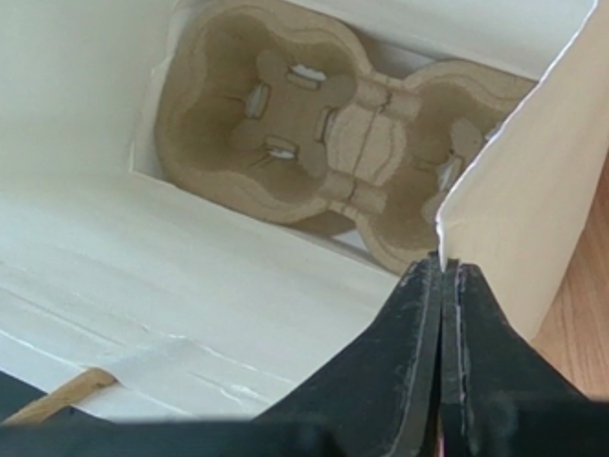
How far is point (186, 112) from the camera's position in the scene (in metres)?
0.418

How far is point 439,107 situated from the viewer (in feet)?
1.258

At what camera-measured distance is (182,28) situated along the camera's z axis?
413 mm

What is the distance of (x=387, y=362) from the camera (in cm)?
9.6

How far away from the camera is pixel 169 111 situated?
0.421 m

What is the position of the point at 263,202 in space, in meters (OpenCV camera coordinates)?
(-0.019, -0.014, 0.418)

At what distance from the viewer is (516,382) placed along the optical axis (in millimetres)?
87

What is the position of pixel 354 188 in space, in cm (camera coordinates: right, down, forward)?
(2.7, -2.1, 40.3)

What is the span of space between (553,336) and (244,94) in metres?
0.207

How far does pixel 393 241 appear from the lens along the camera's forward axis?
1.308 feet

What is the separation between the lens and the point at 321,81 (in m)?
0.410

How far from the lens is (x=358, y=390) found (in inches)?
3.46

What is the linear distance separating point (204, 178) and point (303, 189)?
5.3cm

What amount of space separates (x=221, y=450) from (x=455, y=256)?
0.385ft

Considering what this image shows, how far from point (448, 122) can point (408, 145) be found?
0.93 inches

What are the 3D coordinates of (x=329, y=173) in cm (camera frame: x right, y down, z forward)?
(1.4, -2.8, 40.8)

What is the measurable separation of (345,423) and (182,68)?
35.8 cm
